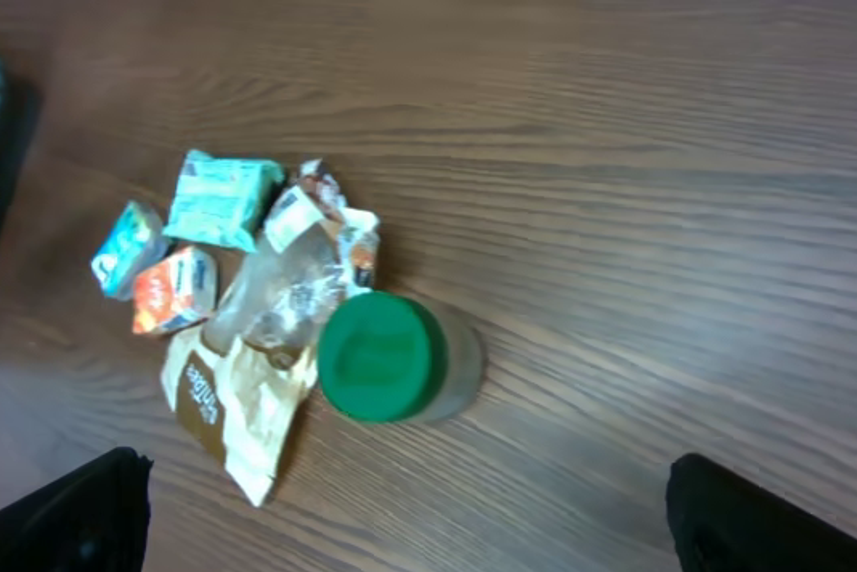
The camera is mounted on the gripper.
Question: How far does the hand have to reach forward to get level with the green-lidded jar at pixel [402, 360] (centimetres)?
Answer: approximately 14.4 centimetres

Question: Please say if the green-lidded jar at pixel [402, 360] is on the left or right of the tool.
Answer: left

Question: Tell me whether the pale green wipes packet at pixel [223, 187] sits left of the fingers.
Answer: yes

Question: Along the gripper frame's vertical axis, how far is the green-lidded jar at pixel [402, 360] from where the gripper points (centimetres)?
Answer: down by 6.7 centimetres

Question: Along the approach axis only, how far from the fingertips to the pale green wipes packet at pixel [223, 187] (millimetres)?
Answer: approximately 331 millimetres

